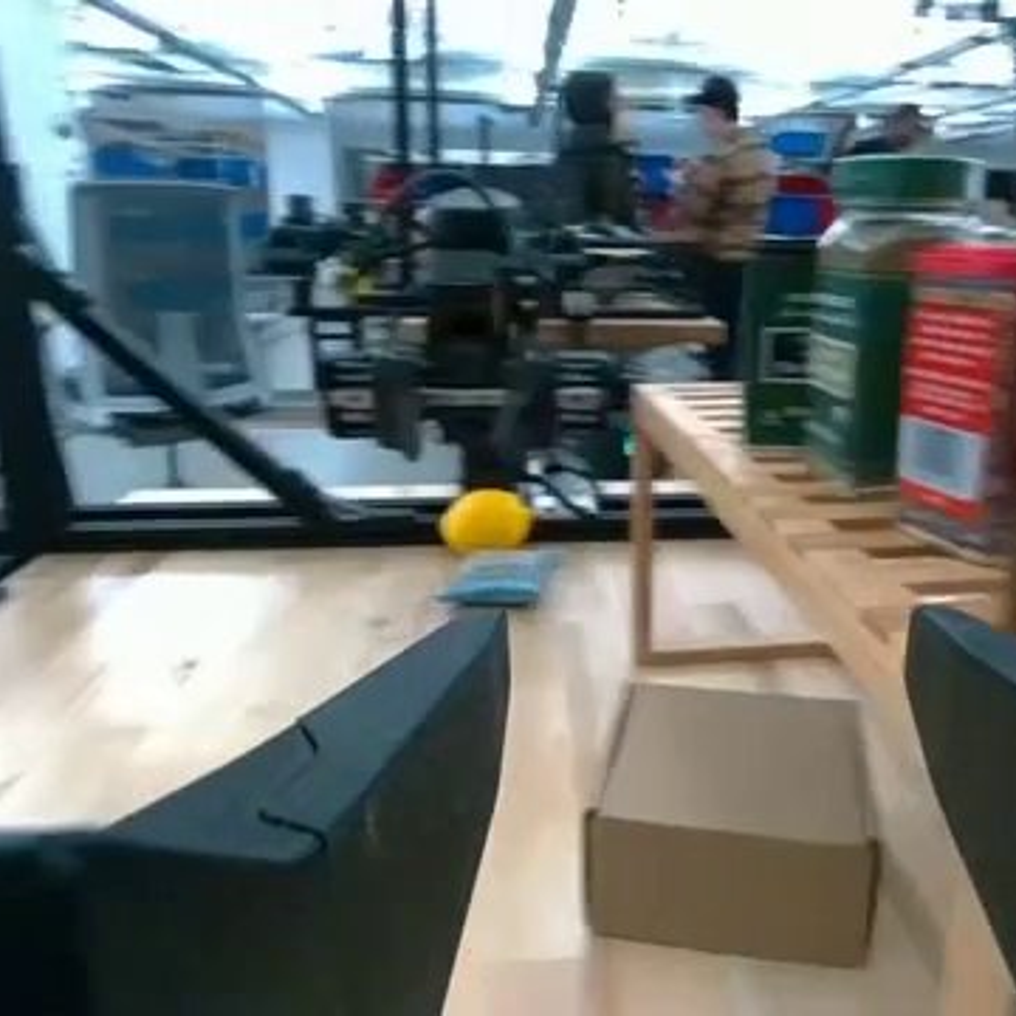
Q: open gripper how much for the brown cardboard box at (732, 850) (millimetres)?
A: Approximately 99mm.
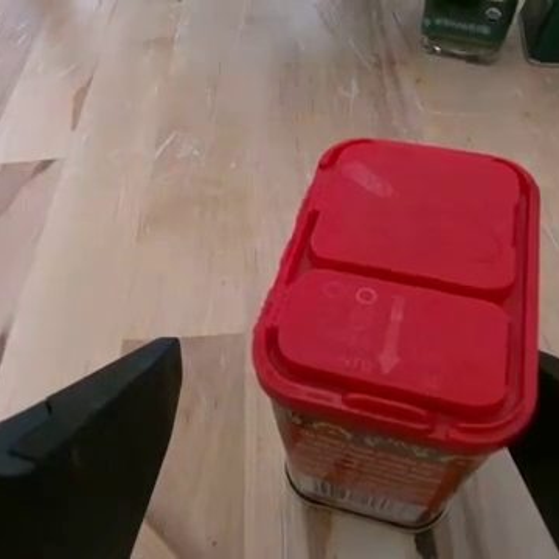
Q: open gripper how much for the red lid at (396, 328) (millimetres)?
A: Approximately 45mm.
